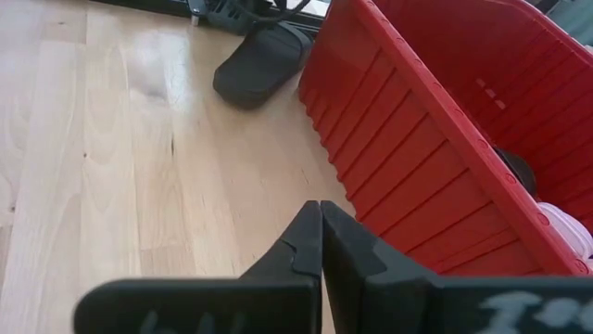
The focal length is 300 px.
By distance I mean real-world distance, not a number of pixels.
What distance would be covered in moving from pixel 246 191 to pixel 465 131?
9.31 inches

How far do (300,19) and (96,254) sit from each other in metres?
0.594

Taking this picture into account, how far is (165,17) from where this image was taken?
505 millimetres

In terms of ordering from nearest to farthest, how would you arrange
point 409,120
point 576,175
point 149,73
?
1. point 409,120
2. point 149,73
3. point 576,175

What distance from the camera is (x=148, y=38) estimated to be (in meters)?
0.458

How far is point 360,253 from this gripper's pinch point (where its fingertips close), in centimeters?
4.2

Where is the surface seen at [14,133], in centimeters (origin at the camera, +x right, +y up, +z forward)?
(-28.2, 3.3, 30.0)

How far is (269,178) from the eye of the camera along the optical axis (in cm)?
38.4

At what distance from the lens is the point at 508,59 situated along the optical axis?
1.877 ft

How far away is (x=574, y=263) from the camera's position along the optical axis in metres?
0.181

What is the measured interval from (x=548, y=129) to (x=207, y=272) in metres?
0.606

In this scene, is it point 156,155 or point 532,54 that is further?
point 532,54

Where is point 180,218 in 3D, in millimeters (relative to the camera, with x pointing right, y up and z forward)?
(-119, -54, 312)

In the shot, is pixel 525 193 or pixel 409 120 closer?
pixel 525 193

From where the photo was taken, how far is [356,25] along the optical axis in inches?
13.56

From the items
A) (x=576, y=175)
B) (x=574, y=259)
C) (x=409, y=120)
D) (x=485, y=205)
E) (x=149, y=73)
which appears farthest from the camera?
(x=576, y=175)

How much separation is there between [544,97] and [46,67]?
758mm

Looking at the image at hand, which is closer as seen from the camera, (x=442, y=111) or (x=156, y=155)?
(x=442, y=111)

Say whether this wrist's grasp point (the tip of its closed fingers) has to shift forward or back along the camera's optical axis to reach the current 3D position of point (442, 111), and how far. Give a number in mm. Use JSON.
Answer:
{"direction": "forward", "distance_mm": 133}

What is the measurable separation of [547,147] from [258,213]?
53.1cm

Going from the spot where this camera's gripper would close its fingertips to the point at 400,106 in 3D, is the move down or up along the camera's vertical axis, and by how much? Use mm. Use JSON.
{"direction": "up", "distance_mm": 78}

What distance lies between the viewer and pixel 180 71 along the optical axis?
439mm

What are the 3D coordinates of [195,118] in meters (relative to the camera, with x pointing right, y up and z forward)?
(-0.132, 0.063, 0.397)

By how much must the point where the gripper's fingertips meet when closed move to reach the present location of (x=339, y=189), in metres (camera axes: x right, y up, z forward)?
(0.051, -0.014, 0.305)

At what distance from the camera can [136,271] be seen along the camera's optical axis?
27.0 centimetres

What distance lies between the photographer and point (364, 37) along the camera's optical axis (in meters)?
0.332

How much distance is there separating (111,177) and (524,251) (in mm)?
369
